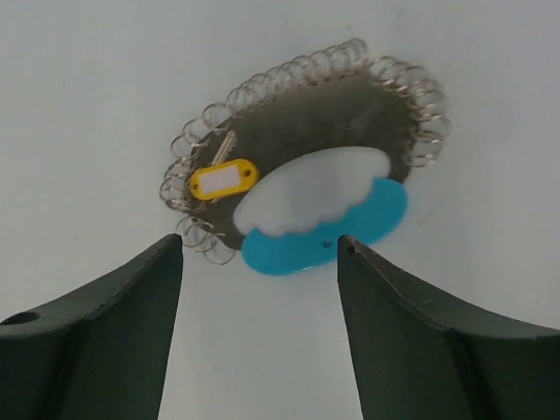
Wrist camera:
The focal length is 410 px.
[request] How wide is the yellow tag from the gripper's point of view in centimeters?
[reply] 2
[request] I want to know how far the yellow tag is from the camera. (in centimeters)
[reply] 29
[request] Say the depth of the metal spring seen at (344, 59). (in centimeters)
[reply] 28
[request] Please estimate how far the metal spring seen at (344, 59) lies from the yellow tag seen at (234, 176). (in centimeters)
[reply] 11
